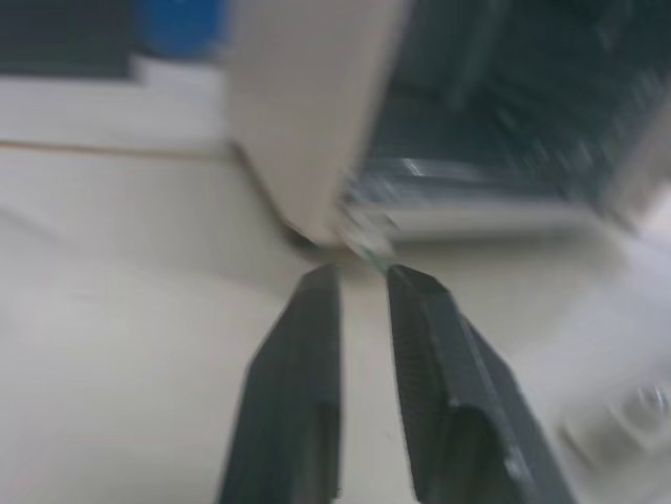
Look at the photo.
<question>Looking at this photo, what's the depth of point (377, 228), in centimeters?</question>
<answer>21.6</answer>
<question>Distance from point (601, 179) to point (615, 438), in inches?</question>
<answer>9.2</answer>
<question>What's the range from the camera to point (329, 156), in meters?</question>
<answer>0.195</answer>
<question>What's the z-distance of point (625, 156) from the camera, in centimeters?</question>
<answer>32.0</answer>
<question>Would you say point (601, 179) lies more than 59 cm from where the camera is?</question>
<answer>no</answer>
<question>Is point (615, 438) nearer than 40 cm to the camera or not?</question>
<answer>yes</answer>
